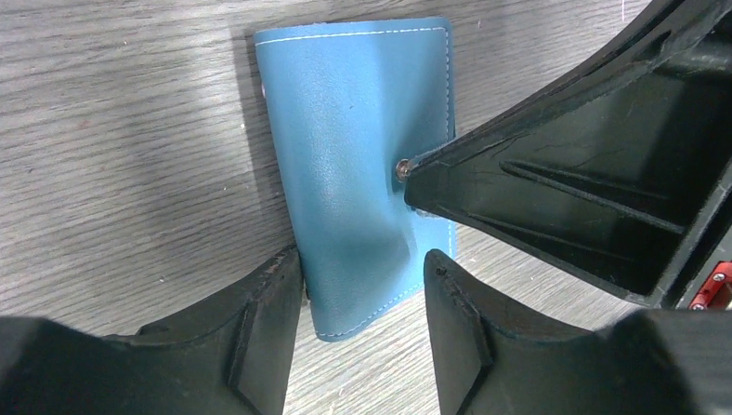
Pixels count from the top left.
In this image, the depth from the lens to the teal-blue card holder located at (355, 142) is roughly 5.2 inches.
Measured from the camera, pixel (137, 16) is 4.2 inches away.
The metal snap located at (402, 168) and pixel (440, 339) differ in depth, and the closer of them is pixel (440, 339).
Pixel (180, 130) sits 4.7 inches from the camera.
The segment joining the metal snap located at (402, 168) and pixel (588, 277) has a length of 2.7 inches.
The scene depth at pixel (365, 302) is 6.0 inches.
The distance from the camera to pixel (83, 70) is 4.1 inches.
